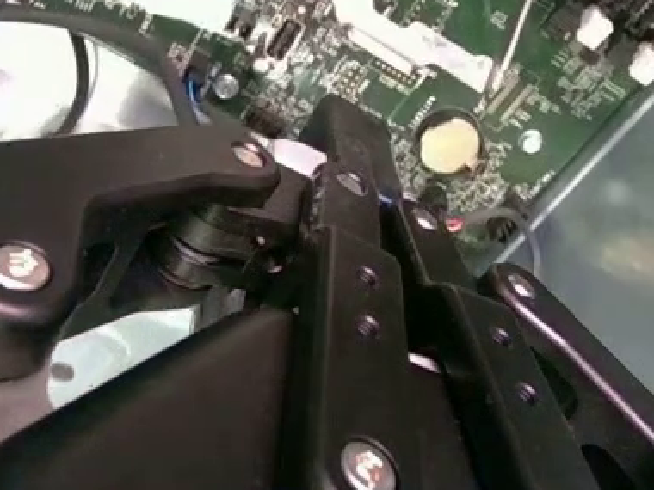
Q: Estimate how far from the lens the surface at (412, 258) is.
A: I'd say 12.6 centimeters.
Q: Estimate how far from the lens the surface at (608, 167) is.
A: I'd say 22.0 centimeters.
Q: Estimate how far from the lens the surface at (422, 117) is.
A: I'd say 22.1 centimeters.
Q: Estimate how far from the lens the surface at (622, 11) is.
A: I'd say 19.5 centimeters.
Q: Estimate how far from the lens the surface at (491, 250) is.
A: I'd say 24.8 centimeters.
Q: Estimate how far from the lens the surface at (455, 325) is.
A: I'd say 10.2 centimeters.
